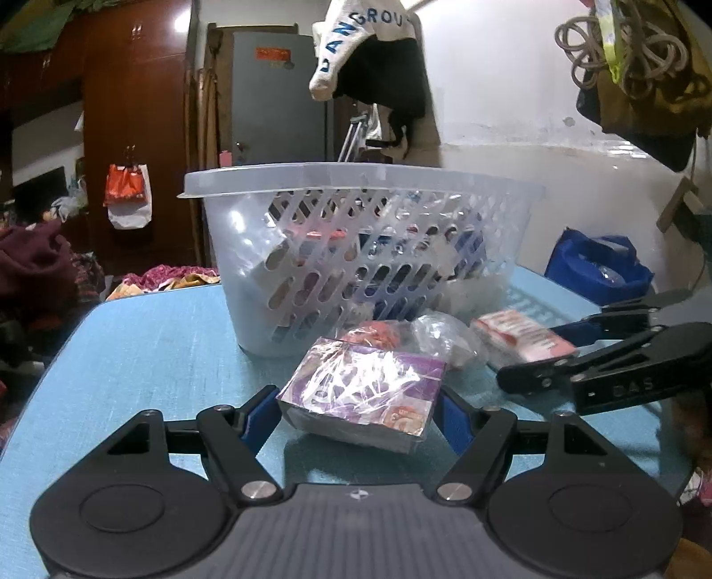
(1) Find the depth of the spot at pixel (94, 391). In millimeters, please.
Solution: Roughly 176 millimeters.
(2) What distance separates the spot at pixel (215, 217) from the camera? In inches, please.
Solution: Roughly 7.1 inches.
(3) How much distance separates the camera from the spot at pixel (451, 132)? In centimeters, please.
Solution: Roughly 107.3 centimeters.
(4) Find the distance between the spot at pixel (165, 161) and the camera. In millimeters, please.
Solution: Roughly 1773 millimeters.
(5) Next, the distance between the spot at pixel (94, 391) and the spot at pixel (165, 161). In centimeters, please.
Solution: Roughly 221.9 centimeters.
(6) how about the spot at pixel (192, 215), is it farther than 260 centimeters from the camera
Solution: No.
